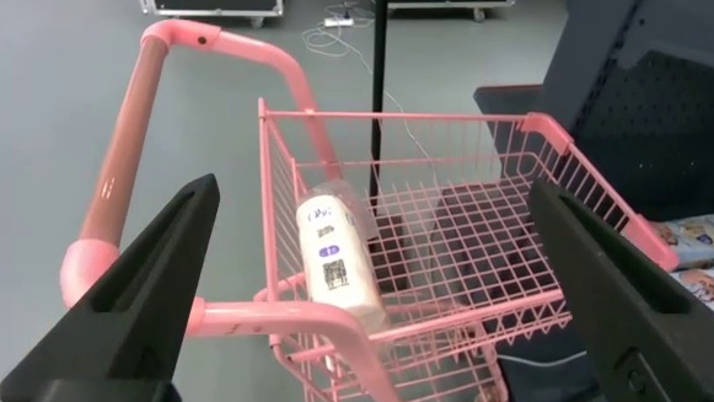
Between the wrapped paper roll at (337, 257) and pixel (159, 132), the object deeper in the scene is pixel (159, 132).
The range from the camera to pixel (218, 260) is 49.9 inches.
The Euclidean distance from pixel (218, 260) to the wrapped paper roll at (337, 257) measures 36.5 inches.
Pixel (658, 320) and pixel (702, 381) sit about 0.5 inches from each other.
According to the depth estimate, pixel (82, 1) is 92.6 inches from the camera.
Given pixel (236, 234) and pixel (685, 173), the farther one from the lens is pixel (236, 234).
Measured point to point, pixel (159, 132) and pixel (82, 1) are 54.6 inches apart.
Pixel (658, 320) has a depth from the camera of 3.0 inches.
